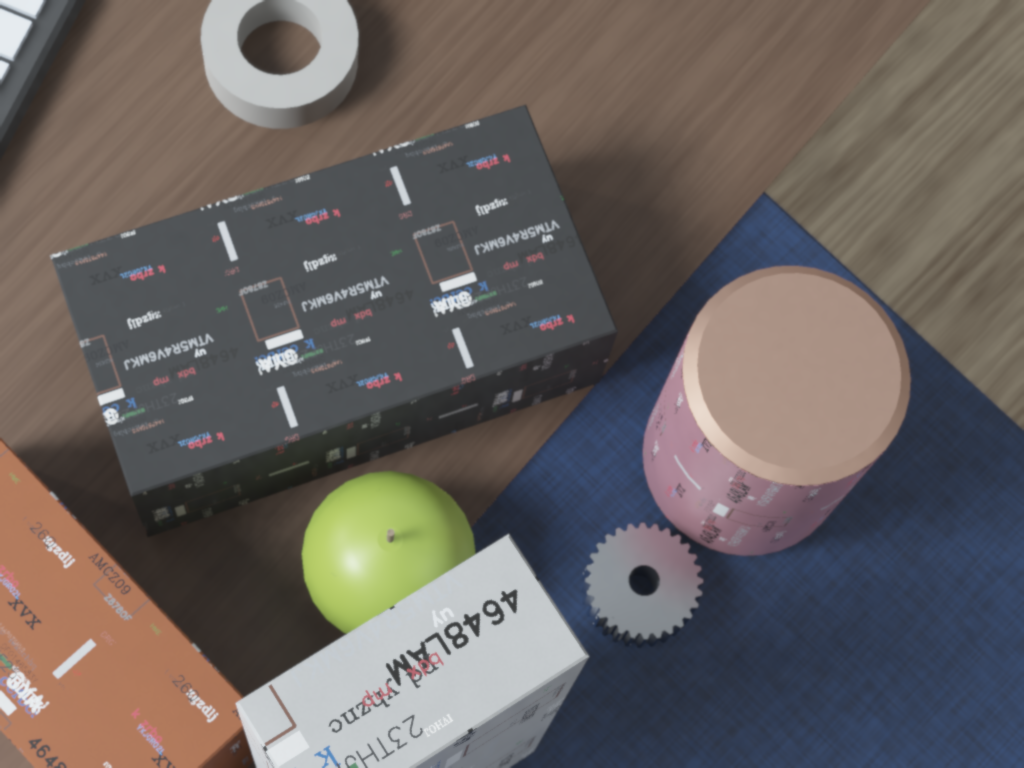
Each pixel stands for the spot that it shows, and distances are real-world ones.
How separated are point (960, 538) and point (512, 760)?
0.188 m

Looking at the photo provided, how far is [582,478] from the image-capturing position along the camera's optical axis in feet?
2.628

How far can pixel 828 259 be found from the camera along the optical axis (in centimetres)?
83.3

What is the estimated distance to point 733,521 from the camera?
75.1 cm

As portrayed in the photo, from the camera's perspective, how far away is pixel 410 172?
76.4cm

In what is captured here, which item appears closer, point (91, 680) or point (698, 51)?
point (91, 680)

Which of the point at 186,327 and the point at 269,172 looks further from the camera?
the point at 269,172

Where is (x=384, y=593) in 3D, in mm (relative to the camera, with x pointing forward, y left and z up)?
(731, 42, -70)

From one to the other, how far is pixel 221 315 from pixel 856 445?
217mm

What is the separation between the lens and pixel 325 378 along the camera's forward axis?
2.426ft

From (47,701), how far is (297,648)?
113 millimetres

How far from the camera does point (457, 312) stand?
2.460 ft

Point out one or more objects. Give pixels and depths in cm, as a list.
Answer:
- can (774, 409): 69.8 cm
- box (336, 318): 74.6 cm

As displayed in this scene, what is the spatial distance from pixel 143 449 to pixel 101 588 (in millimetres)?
54

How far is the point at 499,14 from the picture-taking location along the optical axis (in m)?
0.852

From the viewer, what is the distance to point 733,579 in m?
0.794

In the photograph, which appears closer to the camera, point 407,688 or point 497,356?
point 407,688

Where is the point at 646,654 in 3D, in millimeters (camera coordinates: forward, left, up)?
(783, -48, -97)
